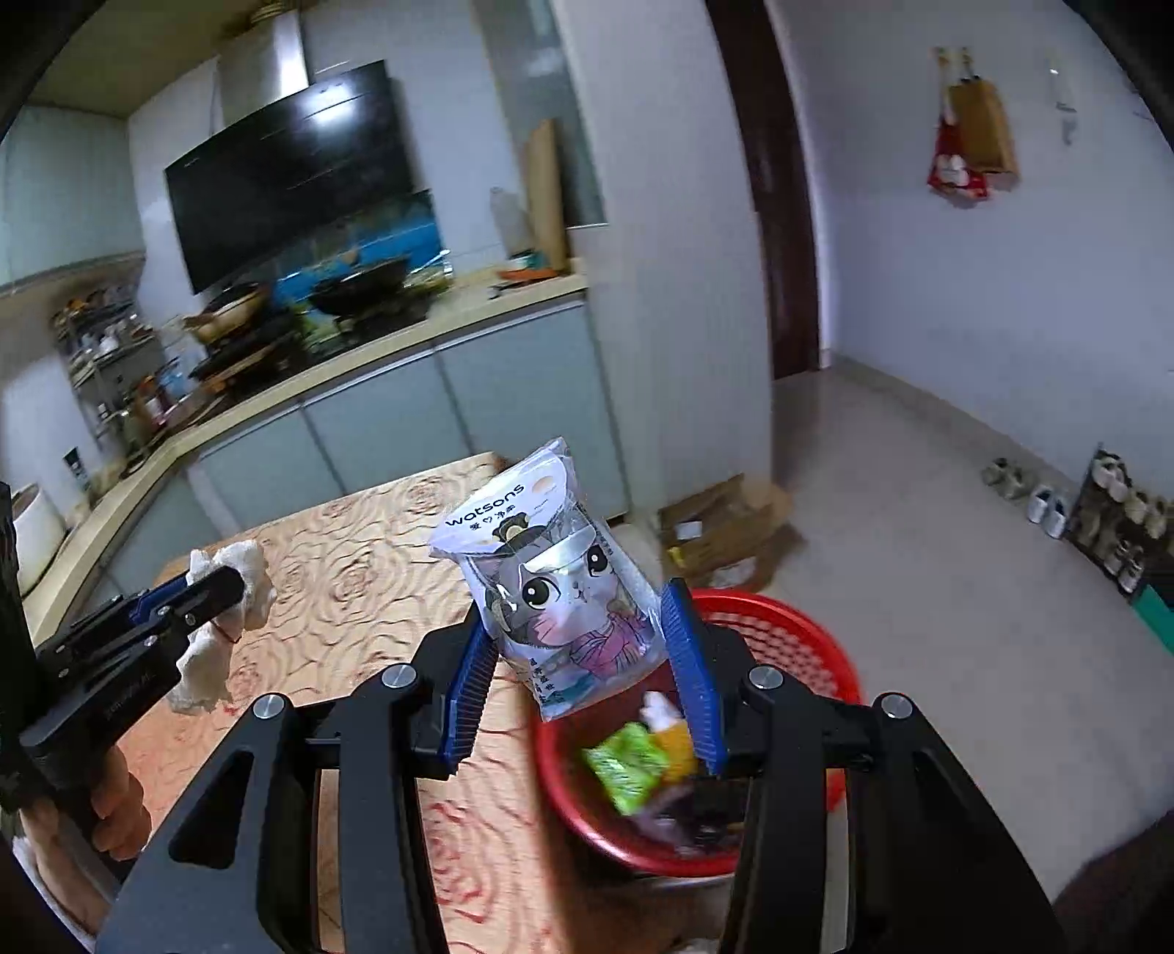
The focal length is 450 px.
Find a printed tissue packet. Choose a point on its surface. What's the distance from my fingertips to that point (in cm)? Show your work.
Where the fingertips would meet: at (586, 606), depth ≈ 12.9 cm
Printed tissue packet: at (569, 610), depth ≈ 10.7 cm
Forward = object depth - fingertip depth = 10.7 - 12.9 = -2.2 cm
Right of the fingertips ≈ -0.5 cm
Down from the fingertips ≈ -0.5 cm
Straight-line distance = √(forward² + right² + down²) = √((-2.2)² + (-0.5)² + (-0.5)²) = 2.3 cm
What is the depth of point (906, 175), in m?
1.10
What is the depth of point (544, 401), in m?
1.14
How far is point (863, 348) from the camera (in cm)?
182.2
